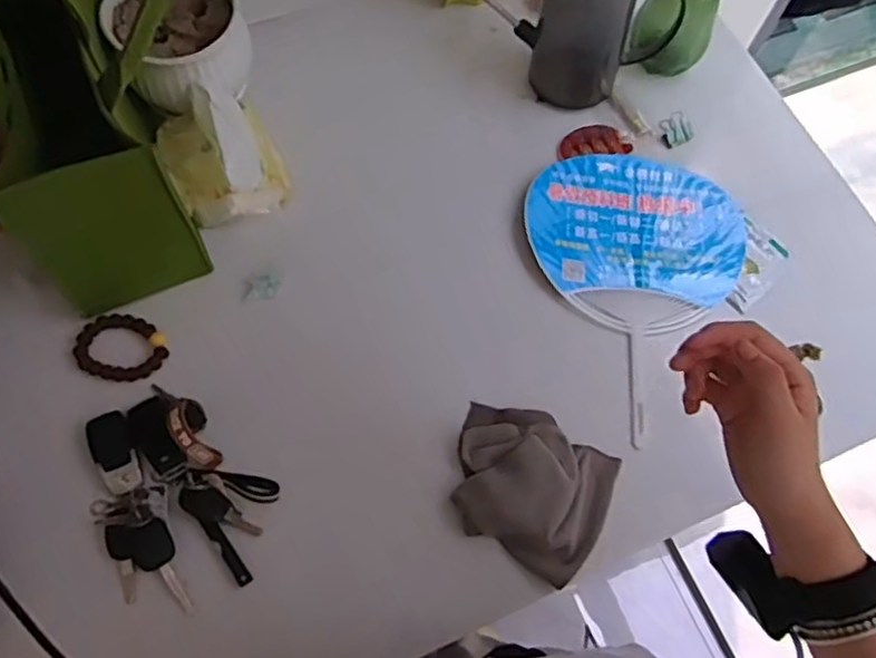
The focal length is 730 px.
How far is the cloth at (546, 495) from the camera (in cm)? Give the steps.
Endpoints: (457, 442), (602, 530)
True size ~ 14.9 cm
Apparent size = sqrt((602 - 457)**2 + (530 - 442)**2) = 170 px
Depth = focal length * true size / apparent size = 730 * 14.9 / 170 = 64.0 cm
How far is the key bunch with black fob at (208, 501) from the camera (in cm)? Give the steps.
Endpoints: (126, 417), (252, 577)
True size ~ 17.5 cm
Apparent size = sqrt((252 - 126)**2 + (577 - 417)**2) = 204 px
Depth = focal length * true size / apparent size = 730 * 17.5 / 204 = 62.6 cm
